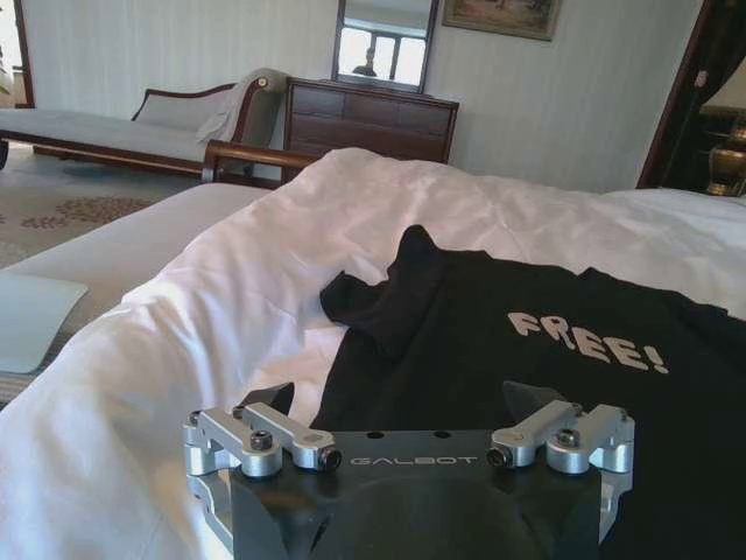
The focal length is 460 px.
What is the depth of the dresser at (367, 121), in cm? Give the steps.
Physical span ≈ 113.8 cm
Endpoints: (286, 115), (453, 128)
Span in the image = √((453 − 286)² + (128 − 115)²) = 168 px
Depth = focal length × physical span ÷ span in the image = 460 × 113.8 ÷ 168 = 311.6 cm
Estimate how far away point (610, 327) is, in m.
0.533
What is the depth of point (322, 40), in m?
3.360
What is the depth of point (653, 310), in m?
0.591
